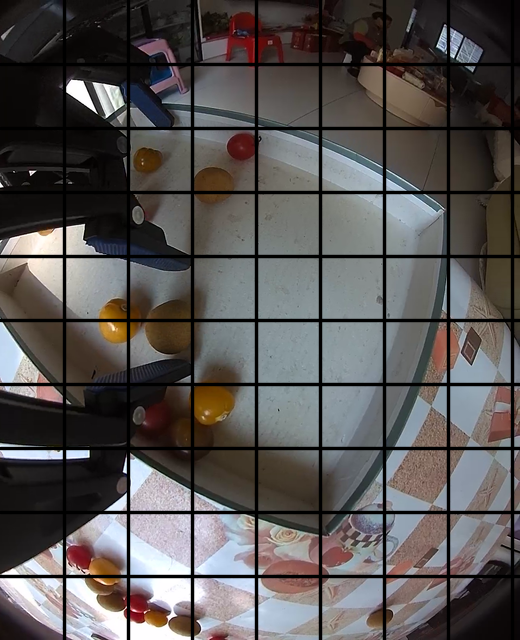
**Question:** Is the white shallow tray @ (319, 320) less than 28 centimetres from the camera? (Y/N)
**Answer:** Y

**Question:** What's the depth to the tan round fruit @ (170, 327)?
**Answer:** 11.0 centimetres

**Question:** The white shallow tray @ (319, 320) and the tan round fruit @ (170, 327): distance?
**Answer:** 7.9 centimetres

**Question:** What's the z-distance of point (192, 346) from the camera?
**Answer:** 13.0 centimetres

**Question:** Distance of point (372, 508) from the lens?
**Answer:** 10.9 centimetres

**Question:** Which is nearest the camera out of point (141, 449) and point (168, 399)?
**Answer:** Point (141, 449)

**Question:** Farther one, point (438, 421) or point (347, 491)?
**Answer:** Point (438, 421)

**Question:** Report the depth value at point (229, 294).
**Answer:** 13.6 centimetres

